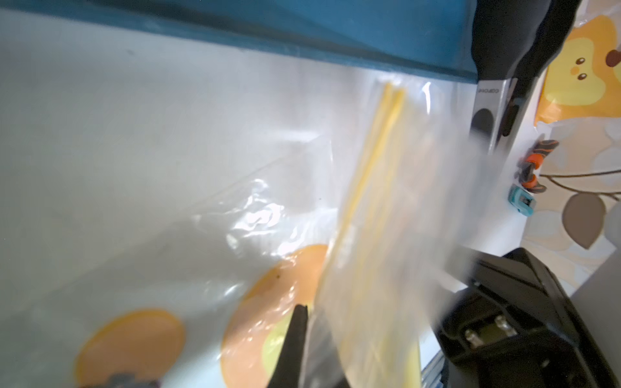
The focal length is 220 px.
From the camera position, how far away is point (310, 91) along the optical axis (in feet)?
0.279

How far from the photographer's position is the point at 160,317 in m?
0.073

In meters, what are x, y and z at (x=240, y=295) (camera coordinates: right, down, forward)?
(-0.028, 0.040, 0.089)

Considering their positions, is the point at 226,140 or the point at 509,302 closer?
the point at 226,140

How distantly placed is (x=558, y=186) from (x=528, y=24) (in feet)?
1.779

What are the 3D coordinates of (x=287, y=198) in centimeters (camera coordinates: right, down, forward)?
(-0.9, 0.2, 9.1)

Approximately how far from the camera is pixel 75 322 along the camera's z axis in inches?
2.38

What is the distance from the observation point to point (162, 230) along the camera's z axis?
6.8cm

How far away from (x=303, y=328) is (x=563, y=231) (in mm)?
679

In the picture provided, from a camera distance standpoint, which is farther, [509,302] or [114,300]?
[509,302]

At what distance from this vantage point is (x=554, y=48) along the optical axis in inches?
6.49

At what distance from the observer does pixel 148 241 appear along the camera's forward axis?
2.61 inches

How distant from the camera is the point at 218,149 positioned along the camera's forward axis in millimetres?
71

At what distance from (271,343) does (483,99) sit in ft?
0.644

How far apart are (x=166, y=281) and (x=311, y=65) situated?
0.089m

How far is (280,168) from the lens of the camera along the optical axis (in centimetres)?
8.6

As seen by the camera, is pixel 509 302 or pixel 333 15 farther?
pixel 509 302

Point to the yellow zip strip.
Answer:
(374, 160)
